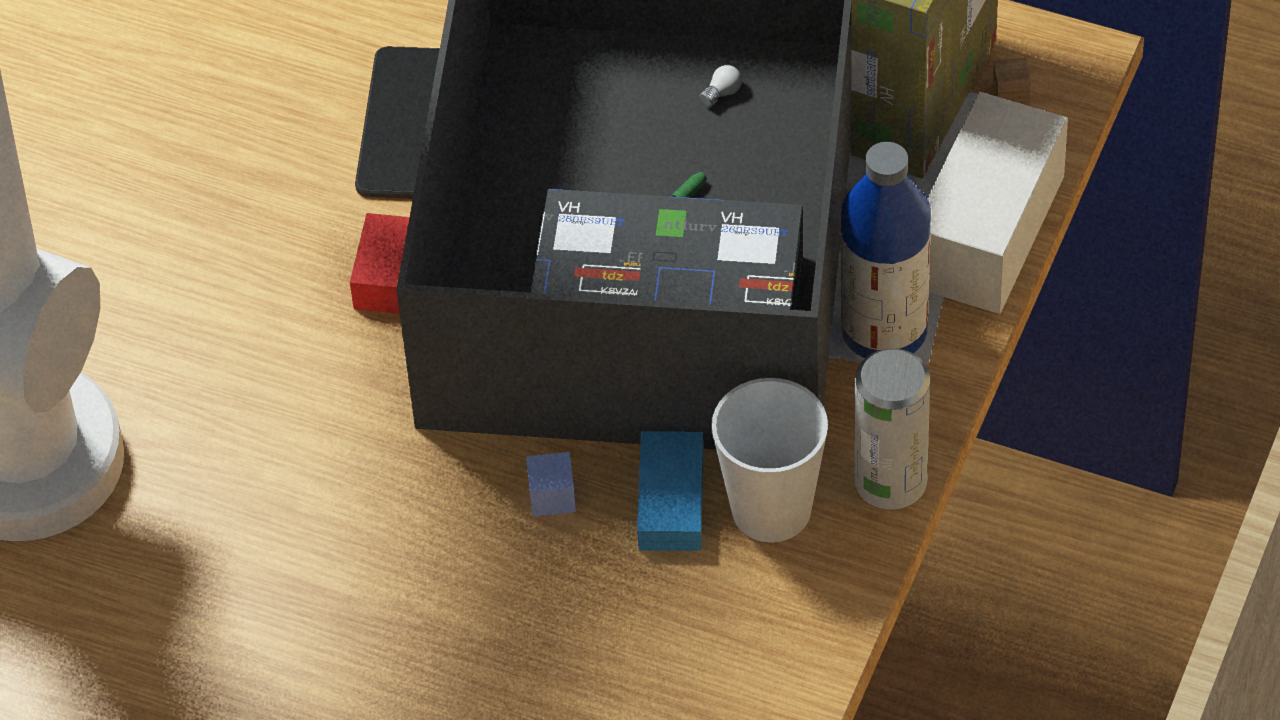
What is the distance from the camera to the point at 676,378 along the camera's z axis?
3.140m

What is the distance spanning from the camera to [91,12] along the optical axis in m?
3.483

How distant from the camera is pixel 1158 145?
12.784 ft

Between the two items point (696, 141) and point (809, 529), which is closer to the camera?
point (809, 529)

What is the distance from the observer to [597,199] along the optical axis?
3.271 metres

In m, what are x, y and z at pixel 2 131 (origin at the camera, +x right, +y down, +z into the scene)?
(-0.425, -0.152, 2.898)

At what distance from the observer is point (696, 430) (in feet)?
10.465

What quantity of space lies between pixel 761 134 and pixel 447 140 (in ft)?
0.876

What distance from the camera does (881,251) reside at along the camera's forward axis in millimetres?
3137

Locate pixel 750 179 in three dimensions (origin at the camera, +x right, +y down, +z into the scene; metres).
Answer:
(0.085, -0.139, 3.353)

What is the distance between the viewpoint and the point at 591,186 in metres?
3.354

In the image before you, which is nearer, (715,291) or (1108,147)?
(715,291)

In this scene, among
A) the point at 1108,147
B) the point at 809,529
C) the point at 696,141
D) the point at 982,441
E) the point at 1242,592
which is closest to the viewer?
the point at 1242,592

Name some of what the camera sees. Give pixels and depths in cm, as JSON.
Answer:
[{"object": "block", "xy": [378, 263], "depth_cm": 327.9}, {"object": "box", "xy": [993, 199], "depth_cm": 324.1}]

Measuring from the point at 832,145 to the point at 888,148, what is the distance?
0.061 meters

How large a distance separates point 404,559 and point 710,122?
1.512 ft

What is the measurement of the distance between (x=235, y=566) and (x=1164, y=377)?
1.286 metres

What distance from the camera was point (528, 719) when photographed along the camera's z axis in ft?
10.085
